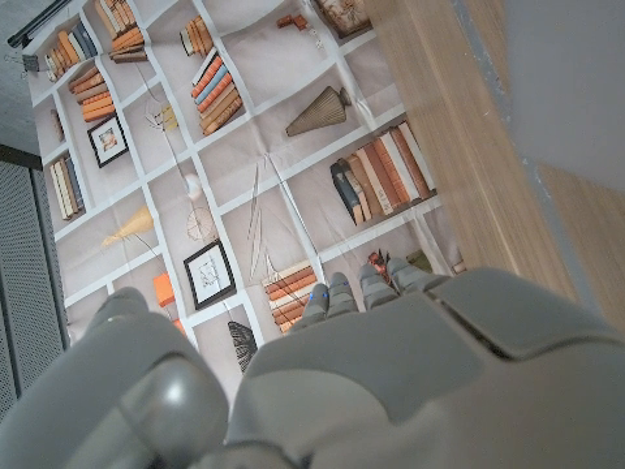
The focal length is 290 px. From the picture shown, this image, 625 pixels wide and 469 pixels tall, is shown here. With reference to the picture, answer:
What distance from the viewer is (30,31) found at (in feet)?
2.64

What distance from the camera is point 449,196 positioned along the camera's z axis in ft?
1.53

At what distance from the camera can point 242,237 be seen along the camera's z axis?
574mm

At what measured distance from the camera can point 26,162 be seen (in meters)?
1.30

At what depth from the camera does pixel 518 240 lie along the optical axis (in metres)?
0.31

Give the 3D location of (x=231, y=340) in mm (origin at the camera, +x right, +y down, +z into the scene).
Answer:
(-159, 189, 549)

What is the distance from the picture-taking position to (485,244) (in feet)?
1.30

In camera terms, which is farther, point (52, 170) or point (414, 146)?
point (52, 170)

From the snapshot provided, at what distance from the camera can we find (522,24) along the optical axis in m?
0.18

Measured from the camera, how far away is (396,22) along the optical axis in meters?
0.45

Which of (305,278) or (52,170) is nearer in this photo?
(305,278)

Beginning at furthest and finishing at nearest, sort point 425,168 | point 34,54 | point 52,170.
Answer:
1. point 34,54
2. point 52,170
3. point 425,168

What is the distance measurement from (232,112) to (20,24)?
838mm

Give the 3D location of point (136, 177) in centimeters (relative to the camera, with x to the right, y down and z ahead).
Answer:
(-40.8, -12.0, 65.2)

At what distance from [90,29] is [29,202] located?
93.0cm

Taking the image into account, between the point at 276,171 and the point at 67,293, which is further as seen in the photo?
the point at 67,293

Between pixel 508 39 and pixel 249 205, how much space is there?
0.46 m

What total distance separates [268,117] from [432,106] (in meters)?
0.32

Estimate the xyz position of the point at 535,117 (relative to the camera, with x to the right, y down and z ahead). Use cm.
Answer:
(14.6, -7.0, 20.1)

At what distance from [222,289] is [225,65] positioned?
0.44 m

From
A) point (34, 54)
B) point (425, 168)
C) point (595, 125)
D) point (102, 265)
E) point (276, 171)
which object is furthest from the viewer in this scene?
point (34, 54)

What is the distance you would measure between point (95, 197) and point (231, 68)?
0.42 m

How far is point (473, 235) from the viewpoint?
426mm
